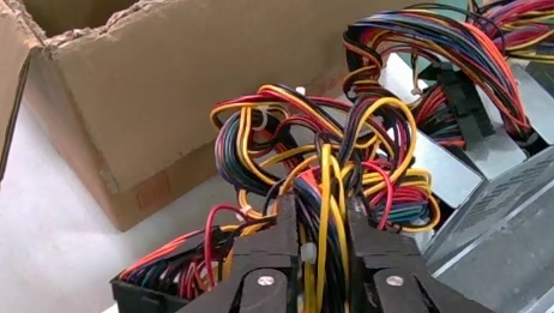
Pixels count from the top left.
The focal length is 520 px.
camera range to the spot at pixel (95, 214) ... 48.6 centimetres
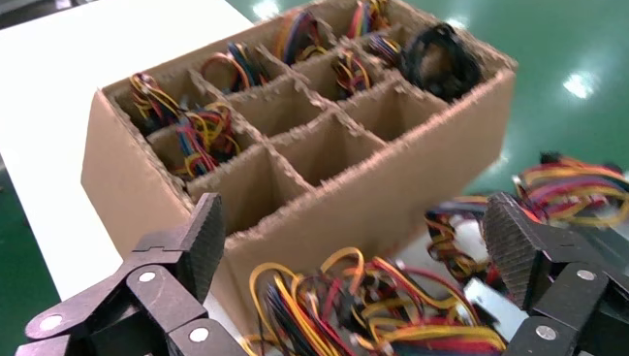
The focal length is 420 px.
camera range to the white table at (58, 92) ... 83.8 centimetres
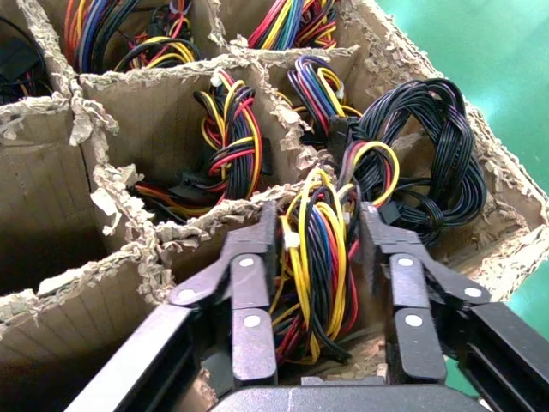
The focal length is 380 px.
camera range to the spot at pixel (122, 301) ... 15.7 centimetres
